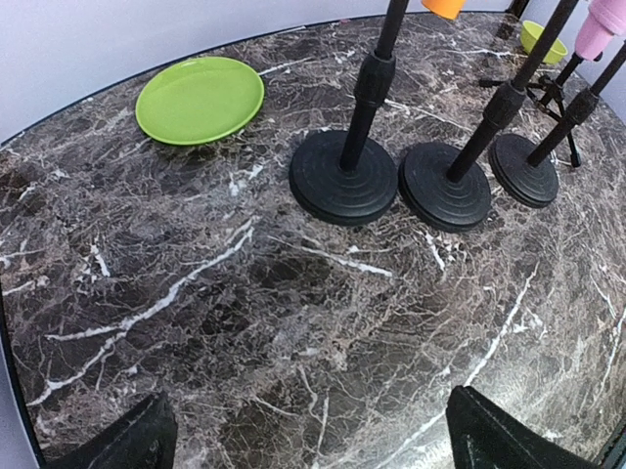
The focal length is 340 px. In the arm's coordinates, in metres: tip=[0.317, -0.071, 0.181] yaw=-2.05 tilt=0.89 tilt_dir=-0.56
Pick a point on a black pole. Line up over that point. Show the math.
Black pole: pixel (507, 100)
Spot straight below the gripper: (291, 401)
Offset right in the image ≈ 0.158 m
Offset up in the image ≈ 0.193 m
Image right, in the arm's axes = (cos(yaw), sin(yaw)) = (cos(-2.05), sin(-2.05)) = (-0.461, -0.887)
Image up, in the arm's axes = (-sin(yaw), cos(yaw)) = (0.887, -0.461)
Move = offset right · image right + offset up · image up = 0.158 · (-0.461, -0.887) + 0.193 · (0.887, -0.461) = (0.098, -0.229) m
New position = tip + move = (0.317, -0.071) + (0.098, -0.229) = (0.415, -0.300) m
Length of the move = √(0.098² + (-0.229)²) = 0.249 m
Lined up before the move (within 0.02 m)? 0.249 ≥ 0.02, so no
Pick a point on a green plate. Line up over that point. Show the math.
Green plate: pixel (201, 100)
Spot straight below the gripper: (291, 401)
Offset right in the image ≈ -0.109 m
Offset up in the image ≈ 0.311 m
Image right, in the arm's axes = (cos(yaw), sin(yaw)) = (cos(-2.05), sin(-2.05)) = (-0.461, -0.887)
Image up, in the arm's axes = (-sin(yaw), cos(yaw)) = (0.887, -0.461)
Move = offset right · image right + offset up · image up = -0.109 · (-0.461, -0.887) + 0.311 · (0.887, -0.461) = (0.326, -0.047) m
New position = tip + move = (0.317, -0.071) + (0.326, -0.047) = (0.643, -0.118) m
Length of the move = √(0.326² + (-0.047)²) = 0.329 m
Lined up before the move (within 0.02 m)? 0.329 ≥ 0.02, so no
